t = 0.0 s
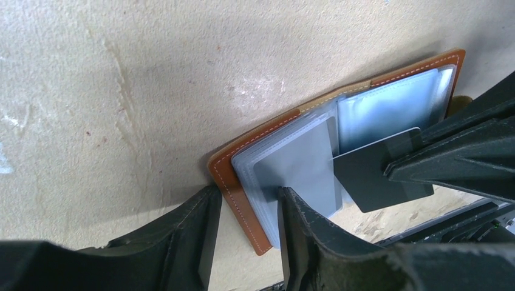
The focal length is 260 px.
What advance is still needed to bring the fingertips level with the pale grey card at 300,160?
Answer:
15 millimetres.
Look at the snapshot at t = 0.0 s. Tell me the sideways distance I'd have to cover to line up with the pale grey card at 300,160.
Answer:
30 millimetres right.
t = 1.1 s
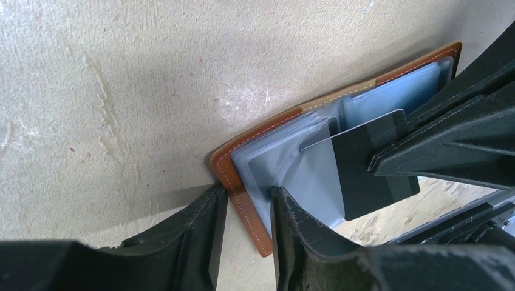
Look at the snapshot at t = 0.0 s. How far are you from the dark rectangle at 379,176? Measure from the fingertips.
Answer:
86 millimetres.
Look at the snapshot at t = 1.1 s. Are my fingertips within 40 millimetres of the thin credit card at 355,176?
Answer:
No.
